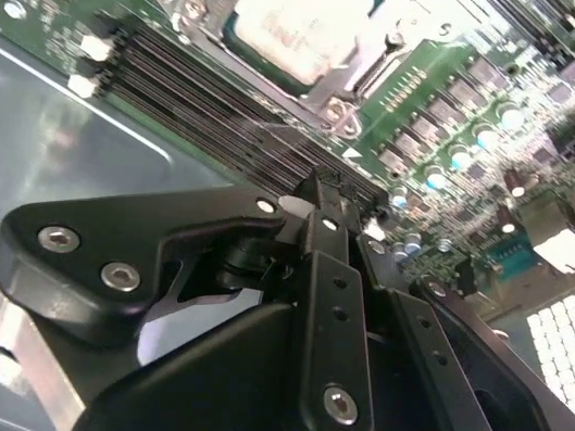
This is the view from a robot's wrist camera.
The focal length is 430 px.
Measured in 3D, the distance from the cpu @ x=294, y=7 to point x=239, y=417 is 14.4 cm.
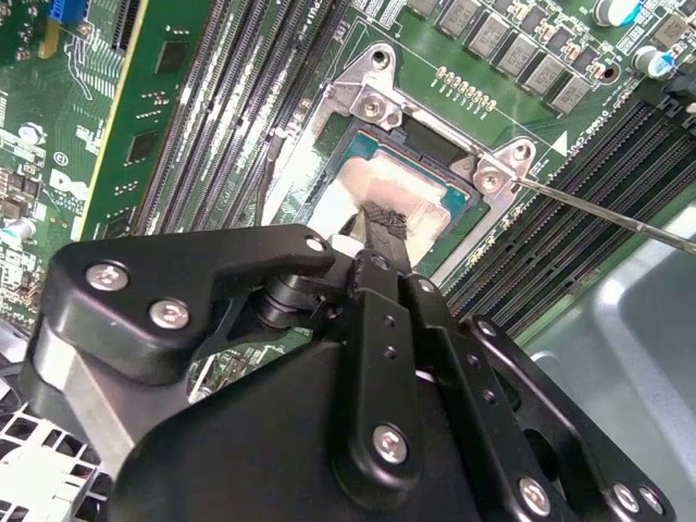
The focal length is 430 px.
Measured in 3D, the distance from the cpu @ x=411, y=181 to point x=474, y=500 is 10.0 cm.
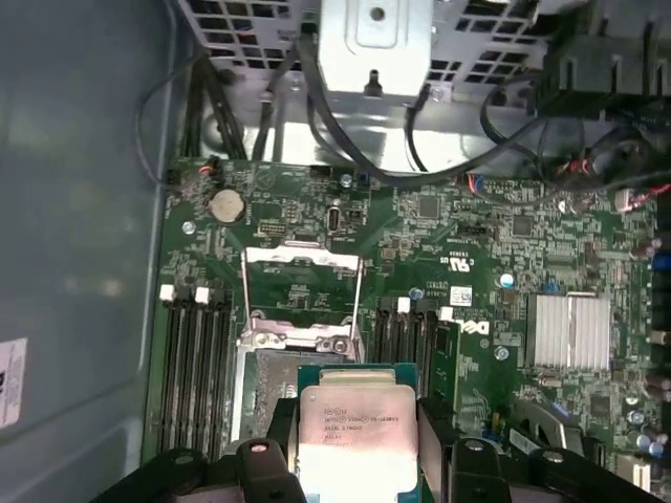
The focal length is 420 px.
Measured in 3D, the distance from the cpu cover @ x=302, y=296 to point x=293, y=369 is 4.4 cm.
